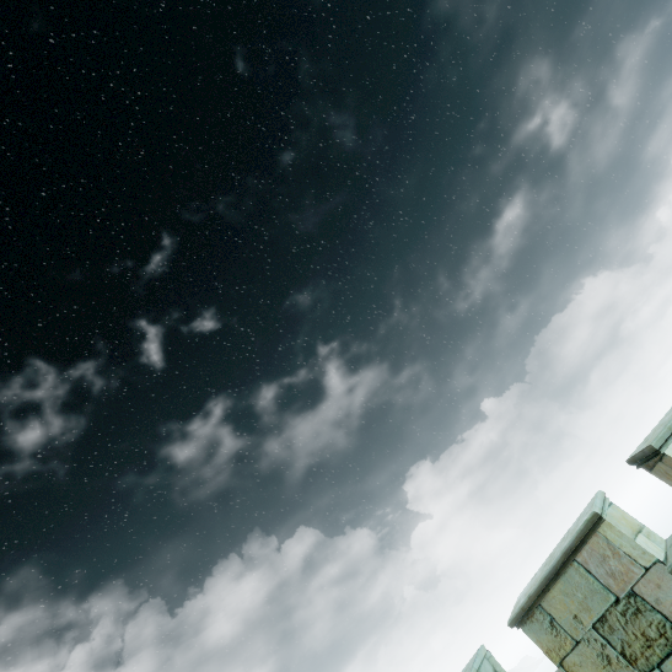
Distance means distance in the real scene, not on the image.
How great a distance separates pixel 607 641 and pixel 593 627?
179 mm

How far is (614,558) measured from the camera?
5.05 m

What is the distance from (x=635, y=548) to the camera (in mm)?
4893

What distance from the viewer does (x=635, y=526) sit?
5196 millimetres

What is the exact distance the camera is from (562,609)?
5.49 m

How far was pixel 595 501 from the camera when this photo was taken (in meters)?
5.37

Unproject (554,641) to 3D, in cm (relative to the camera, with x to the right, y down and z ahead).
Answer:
(300, 421, 557)

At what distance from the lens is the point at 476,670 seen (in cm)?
651

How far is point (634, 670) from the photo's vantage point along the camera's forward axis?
4926mm

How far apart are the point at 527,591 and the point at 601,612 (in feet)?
3.31

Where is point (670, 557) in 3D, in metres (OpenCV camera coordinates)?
(3.89, 2.58, 4.75)

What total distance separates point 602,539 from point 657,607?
789 millimetres

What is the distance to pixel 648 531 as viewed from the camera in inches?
204

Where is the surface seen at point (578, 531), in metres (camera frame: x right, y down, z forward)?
(3.15, 2.55, 5.28)

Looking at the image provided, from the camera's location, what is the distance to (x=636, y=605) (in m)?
4.90
